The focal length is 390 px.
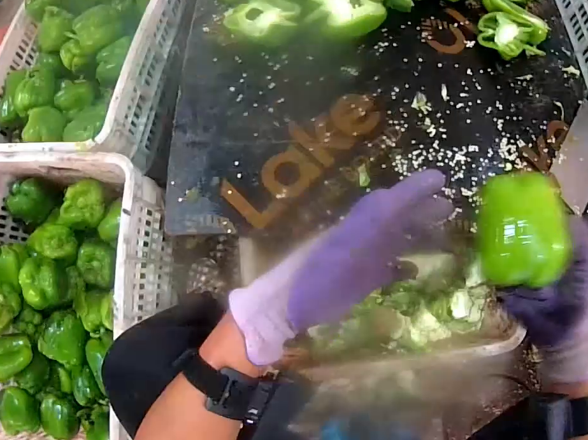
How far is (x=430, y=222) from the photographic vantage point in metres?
0.31

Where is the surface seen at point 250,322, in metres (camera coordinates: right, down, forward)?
(-0.031, 0.071, 0.266)

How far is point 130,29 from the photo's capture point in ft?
1.88

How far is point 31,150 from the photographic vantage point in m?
0.51

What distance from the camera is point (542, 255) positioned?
0.24 metres

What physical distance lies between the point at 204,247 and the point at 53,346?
34.8 cm

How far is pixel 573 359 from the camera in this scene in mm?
249

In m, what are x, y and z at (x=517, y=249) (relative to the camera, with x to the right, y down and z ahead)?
(0.157, 0.018, 0.244)

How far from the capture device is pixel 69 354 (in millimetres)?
578

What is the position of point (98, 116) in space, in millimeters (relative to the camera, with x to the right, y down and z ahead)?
(-312, -170, 556)

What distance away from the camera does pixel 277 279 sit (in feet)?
0.88

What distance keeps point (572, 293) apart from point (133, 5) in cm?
74.3

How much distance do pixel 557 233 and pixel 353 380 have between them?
0.54m

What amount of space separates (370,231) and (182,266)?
56.9 cm

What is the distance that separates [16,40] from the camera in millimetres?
588

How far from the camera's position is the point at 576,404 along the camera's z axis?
0.746 ft
